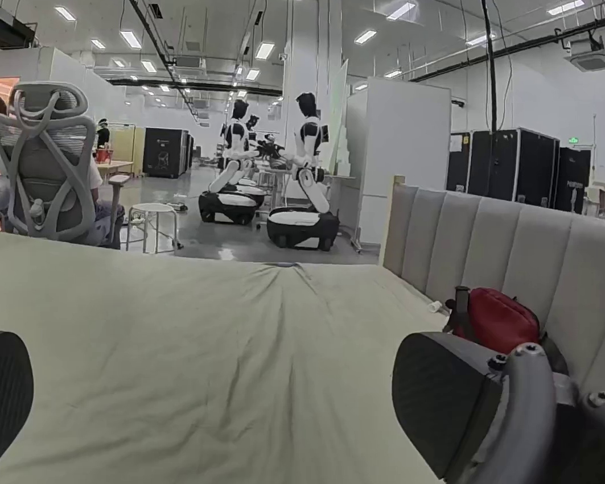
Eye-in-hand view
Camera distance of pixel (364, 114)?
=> I'd say 3.218 m.
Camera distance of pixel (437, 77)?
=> I'd say 7.572 m.
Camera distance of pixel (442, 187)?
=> I'd say 3.372 m.
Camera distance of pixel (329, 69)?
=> I'd say 5.599 m.
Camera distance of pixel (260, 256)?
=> I'd say 2.874 m.
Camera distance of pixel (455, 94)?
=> I'd say 7.233 m.
